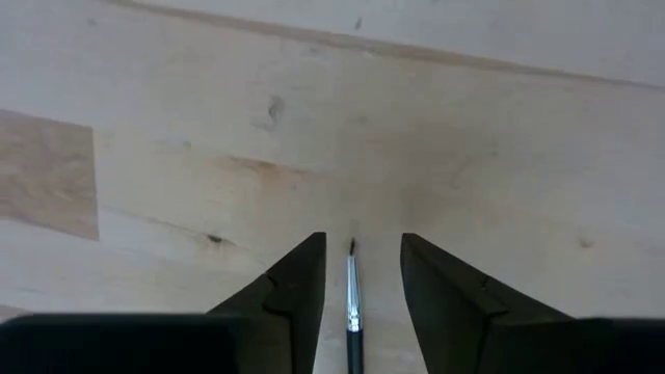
The lateral and vertical move bringing the gripper in line with the dark-handled paintbrush seen at 353,311 is 0.3 cm left and 3.3 cm down.
From the viewpoint of this photo, the dark-handled paintbrush seen at 353,311 is 12.9 cm away.
